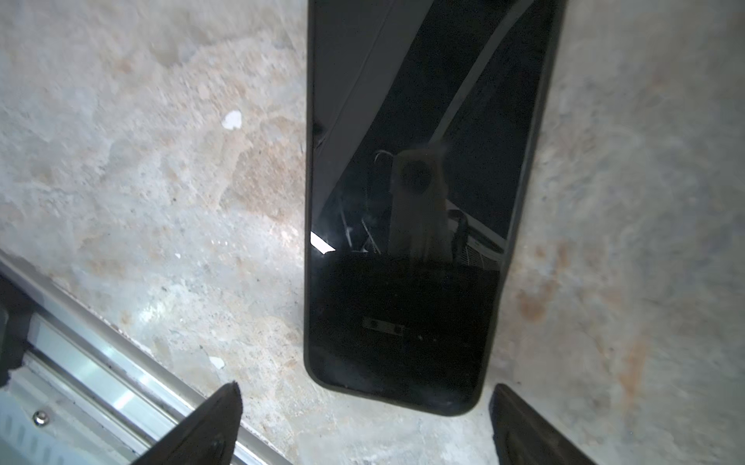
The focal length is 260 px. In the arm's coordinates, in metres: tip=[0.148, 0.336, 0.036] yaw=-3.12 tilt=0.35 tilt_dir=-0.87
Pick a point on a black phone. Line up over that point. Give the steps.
Black phone: at (423, 202)
Going straight down, the gripper lands at: (367, 361)
Error right in the picture ≈ 0.021 m
Error up in the picture ≈ 0.066 m
Picture right, in the arm's axes = (cos(yaw), sin(yaw)) = (cos(-3.12), sin(-3.12)) = (-1.000, -0.022)
Picture up, in the arm's axes = (-sin(yaw), cos(yaw)) = (0.022, -1.000)
Move = error right · picture right + error up · picture up = 0.021 · (-1.000, -0.022) + 0.066 · (0.022, -1.000) = (-0.020, -0.066) m
Goal = tip + move = (0.148, 0.336) + (-0.020, -0.066) = (0.128, 0.270) m
Distance to move = √((-0.020)² + (-0.066)²) = 0.069 m
Lined up before moving (within 0.02 m)? 0.069 ≥ 0.02, so no
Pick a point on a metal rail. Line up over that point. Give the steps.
Metal rail: at (101, 386)
Going straight down, the gripper lands at: (367, 361)
Error right in the picture ≈ -0.159 m
Error up in the picture ≈ -0.036 m
Picture right, in the arm's axes = (cos(yaw), sin(yaw)) = (cos(-3.12), sin(-3.12)) = (-1.000, -0.022)
Picture up, in the arm's axes = (-sin(yaw), cos(yaw)) = (0.022, -1.000)
Move = error right · picture right + error up · picture up = -0.159 · (-1.000, -0.022) + (-0.036) · (0.022, -1.000) = (0.158, 0.039) m
Goal = tip + move = (0.148, 0.336) + (0.158, 0.039) = (0.306, 0.375) m
Distance to move = √(0.158² + 0.039²) = 0.163 m
Lined up before moving (within 0.02 m)? 0.163 ≥ 0.02, so no
